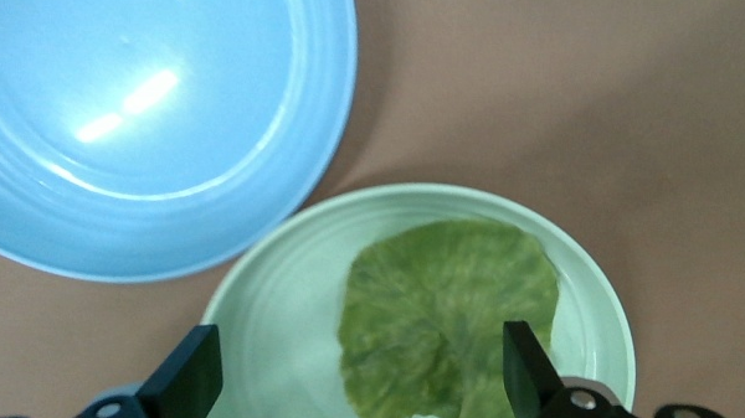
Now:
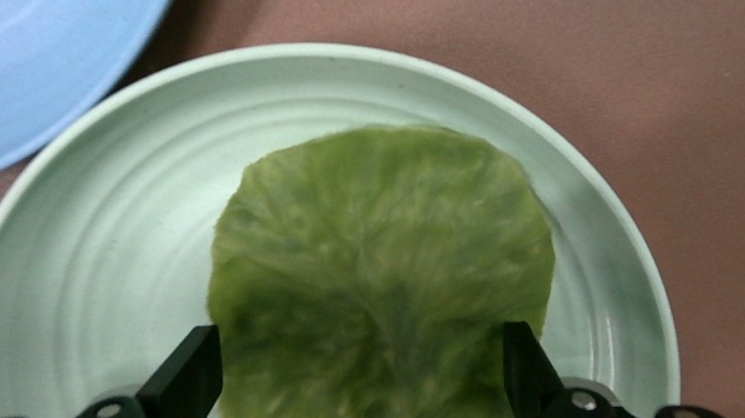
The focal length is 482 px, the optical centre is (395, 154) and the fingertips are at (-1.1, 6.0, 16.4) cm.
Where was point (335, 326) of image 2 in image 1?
[419, 341]
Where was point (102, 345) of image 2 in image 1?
[264, 356]
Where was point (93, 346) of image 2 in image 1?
[259, 357]
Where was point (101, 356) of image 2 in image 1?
[263, 363]
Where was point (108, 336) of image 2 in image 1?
[268, 352]
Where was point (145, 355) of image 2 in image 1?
[292, 361]
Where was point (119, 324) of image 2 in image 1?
[275, 344]
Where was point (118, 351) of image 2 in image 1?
[274, 359]
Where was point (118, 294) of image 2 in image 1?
[275, 324]
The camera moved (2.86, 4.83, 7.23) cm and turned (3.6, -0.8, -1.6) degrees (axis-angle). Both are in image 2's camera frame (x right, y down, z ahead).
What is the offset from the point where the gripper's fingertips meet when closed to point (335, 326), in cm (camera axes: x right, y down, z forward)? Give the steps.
Match in image 1: (419, 341)
Lens distortion: small
Without the rotation = (419, 341) rotated by (-3.6, 0.8, 1.6) degrees = (421, 378)
Parallax in x = 421 − 335 = 86 px
Pixels from centre = 421 − 395 = 26 px
Depth = (focal length × move right − pixels from centre × move ahead) / parallax = (482 × 2.86 − 26 × 7.23) / 86 = (1378.52 − 187.98) / 86 = 1190.54 / 86 = 13.8 cm
Right of the camera = (x − centre x) × depth / focal length = (335 − 395) × 13.8 / 482 = -1.7 cm
Down from the camera = (y − centre y) × depth / focal length = (326 − 154) × 13.8 / 482 = 4.9 cm
From the fingertips = (right, down, depth) − fingertips = (-1.7, 4.9, 13.8) − (-1.1, 6.0, 16.4) = (-0.6, -1.1, -2.6) cm
Between the fingers? maybe
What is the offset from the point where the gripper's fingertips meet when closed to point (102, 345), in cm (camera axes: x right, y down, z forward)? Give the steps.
Match in image 1: (264, 356)
Lens distortion: small
Without the rotation = (264, 356) rotated by (-3.6, 0.8, 1.6) degrees = (261, 388)
Parallax in x = 261 − 102 = 159 px
Pixels from centre = 261 − 395 = -134 px
Depth = (focal length × move right − pixels from centre × move ahead) / parallax = (482 × 2.86 − (-134) × 7.23) / 159 = (1378.52 − (-968.82)) / 159 = 2347.34 / 159 = 14.8 cm
Right of the camera = (x − centre x) × depth / focal length = (102 − 395) × 14.8 / 482 = -9.0 cm
Down from the camera = (y − centre y) × depth / focal length = (345 − 154) × 14.8 / 482 = 5.9 cm
From the fingertips = (right, down, depth) − fingertips = (-9.0, 5.9, 14.8) − (-1.1, 6.0, 16.4) = (-7.9, -0.1, -1.6) cm
Between the fingers? no
